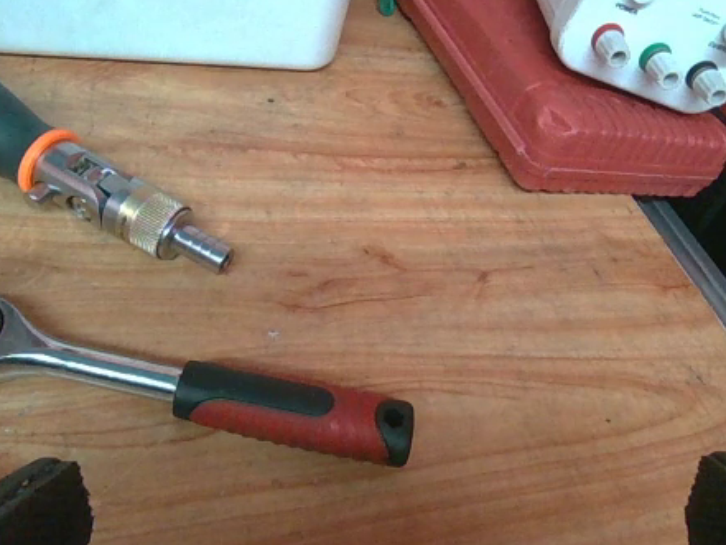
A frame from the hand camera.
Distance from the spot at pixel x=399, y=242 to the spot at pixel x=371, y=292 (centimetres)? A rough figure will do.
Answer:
About 3 cm
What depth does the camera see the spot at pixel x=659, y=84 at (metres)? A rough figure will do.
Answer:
About 0.28 m
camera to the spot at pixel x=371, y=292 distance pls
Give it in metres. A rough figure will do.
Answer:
About 0.23 m
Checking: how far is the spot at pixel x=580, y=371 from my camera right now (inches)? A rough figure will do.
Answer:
About 9 in
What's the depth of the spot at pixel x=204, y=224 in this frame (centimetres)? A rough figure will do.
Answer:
About 24 cm
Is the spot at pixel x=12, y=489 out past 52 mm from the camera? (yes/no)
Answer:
Yes
